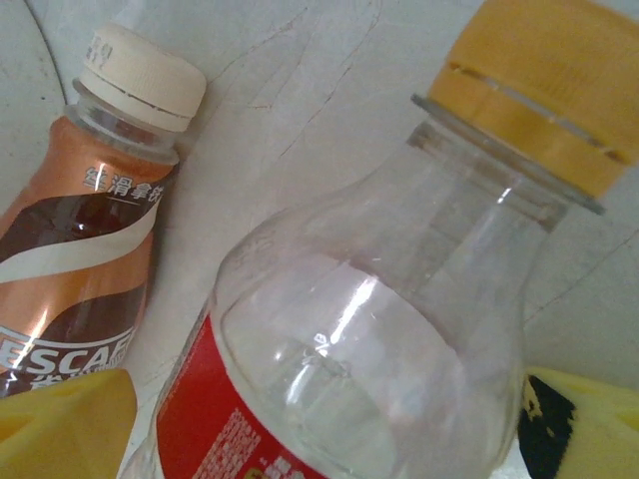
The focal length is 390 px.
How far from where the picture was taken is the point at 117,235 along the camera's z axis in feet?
0.385

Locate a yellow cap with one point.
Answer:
[544,85]

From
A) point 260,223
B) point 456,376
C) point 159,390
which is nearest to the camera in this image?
point 456,376

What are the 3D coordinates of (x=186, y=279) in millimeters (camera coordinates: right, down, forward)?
(-49, 15, 148)

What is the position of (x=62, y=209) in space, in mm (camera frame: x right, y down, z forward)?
(-71, -9, 109)

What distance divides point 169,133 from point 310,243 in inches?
2.12

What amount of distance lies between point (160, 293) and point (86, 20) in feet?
0.360

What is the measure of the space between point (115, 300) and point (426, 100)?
0.110m

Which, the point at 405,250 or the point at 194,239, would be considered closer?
the point at 405,250

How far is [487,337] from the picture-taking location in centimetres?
9.1

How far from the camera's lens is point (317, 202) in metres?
0.113

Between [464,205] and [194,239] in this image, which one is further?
[194,239]

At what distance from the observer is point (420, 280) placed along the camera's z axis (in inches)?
3.62

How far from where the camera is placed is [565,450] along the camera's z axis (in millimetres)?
74

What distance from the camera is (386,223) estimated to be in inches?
3.93

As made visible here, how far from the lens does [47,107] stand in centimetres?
15.5

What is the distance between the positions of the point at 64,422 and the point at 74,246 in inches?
2.30

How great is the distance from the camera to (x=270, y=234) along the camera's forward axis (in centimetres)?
11.3
